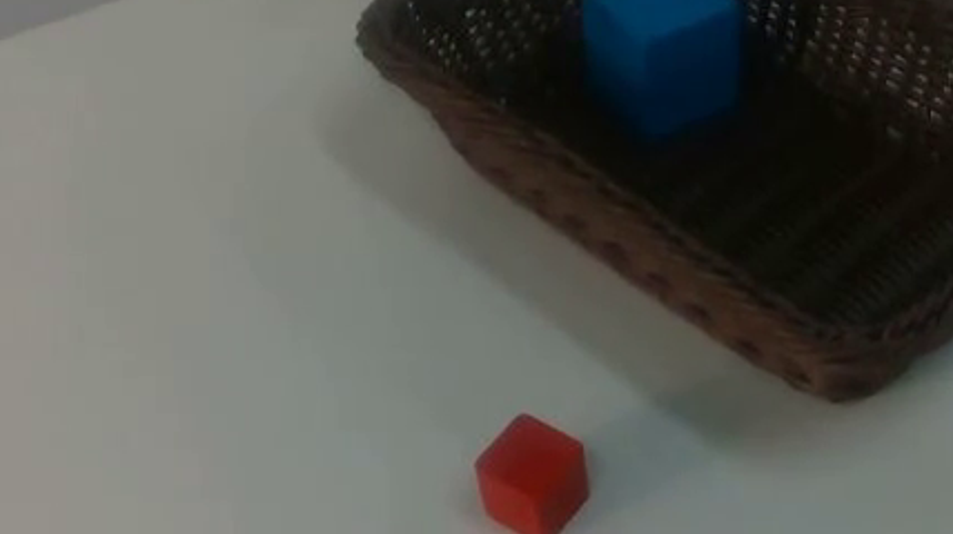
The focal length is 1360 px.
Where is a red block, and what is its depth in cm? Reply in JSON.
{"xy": [531, 479], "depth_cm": 46.2}
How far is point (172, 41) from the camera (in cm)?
68.2
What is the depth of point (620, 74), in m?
0.58
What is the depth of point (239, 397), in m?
0.53
